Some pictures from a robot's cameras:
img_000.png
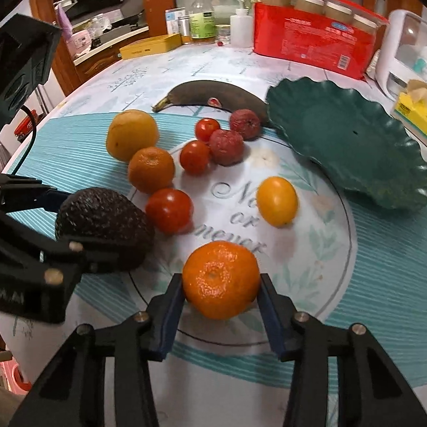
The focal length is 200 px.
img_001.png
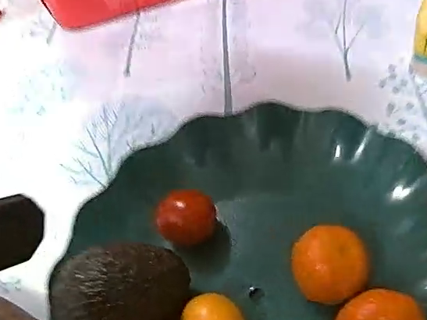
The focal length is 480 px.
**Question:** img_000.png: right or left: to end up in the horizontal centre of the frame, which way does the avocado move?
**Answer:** right

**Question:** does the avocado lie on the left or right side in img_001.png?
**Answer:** left

